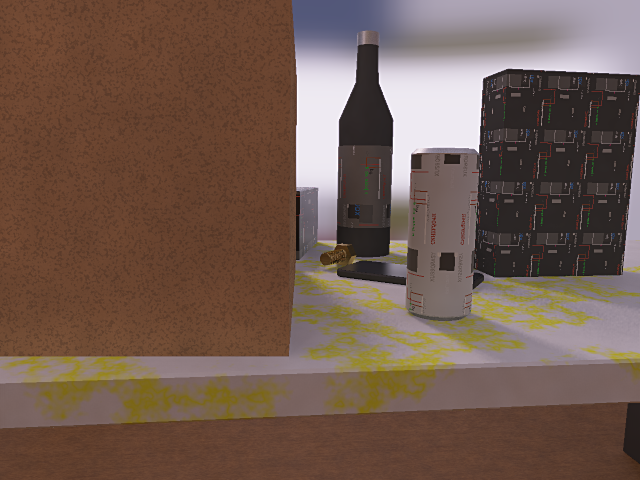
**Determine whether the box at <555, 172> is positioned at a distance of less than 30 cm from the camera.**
no

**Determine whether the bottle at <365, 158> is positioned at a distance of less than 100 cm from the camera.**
yes

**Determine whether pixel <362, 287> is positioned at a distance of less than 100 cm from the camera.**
yes

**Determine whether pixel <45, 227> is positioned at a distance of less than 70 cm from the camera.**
yes

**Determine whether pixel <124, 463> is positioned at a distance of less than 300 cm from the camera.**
yes

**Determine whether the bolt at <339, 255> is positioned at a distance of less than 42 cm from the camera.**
no

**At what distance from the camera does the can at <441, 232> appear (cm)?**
38.3

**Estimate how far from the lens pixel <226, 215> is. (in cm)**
30.2

